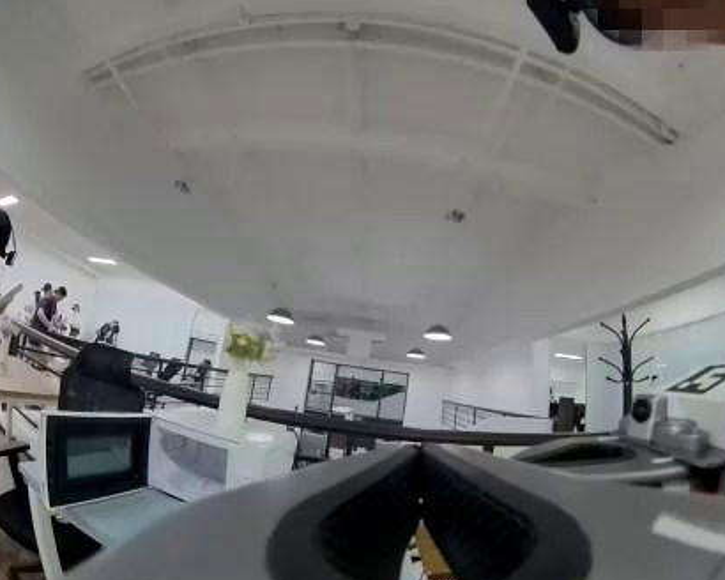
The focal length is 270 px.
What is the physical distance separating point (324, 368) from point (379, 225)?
470.0 centimetres

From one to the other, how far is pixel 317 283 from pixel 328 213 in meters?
1.870

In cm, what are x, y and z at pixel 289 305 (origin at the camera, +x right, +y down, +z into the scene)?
(-169.6, 33.1, 618.9)

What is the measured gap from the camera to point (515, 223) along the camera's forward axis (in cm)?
306.4

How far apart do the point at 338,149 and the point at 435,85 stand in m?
1.213

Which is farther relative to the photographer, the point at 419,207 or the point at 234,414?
the point at 419,207

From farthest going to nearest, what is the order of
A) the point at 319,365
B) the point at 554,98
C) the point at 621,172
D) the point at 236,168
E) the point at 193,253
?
1. the point at 319,365
2. the point at 193,253
3. the point at 236,168
4. the point at 621,172
5. the point at 554,98

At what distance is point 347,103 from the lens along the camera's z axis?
2.359 m

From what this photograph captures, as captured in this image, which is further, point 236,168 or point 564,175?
point 236,168

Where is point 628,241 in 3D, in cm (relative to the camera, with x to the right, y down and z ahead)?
(266.5, -58.5, 191.9)

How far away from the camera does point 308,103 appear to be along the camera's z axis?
7.968 ft

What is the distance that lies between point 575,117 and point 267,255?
4.692 m

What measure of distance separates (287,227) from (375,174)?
5.496ft

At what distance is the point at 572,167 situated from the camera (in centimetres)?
215.7

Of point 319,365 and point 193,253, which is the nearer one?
point 193,253

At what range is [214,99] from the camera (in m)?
2.440

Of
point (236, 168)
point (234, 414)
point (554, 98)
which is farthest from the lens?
point (236, 168)

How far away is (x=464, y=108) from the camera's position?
2.116 metres

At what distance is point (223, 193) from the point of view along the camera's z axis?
3.598 meters

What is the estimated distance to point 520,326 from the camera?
3651 mm

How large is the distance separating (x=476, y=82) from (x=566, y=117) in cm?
88.0

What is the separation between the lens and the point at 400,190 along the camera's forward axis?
310.4 cm

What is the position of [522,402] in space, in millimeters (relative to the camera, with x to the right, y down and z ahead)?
(2533, 1796, 3550)
